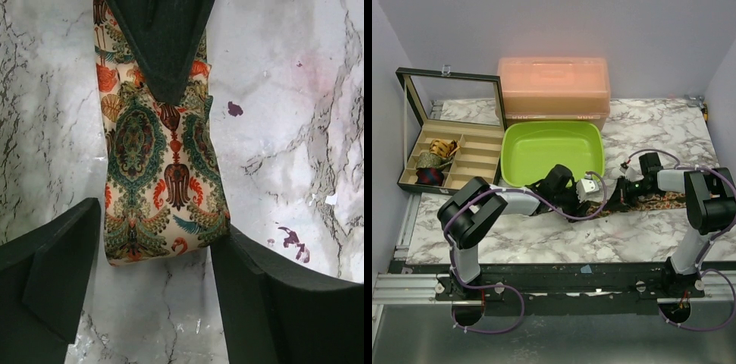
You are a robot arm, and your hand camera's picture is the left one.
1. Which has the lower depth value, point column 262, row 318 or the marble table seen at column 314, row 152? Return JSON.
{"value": "point column 262, row 318"}
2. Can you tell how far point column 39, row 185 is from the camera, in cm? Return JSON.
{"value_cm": 14.6}
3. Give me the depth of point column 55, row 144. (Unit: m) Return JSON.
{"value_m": 0.149}
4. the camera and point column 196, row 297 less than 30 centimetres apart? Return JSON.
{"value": true}
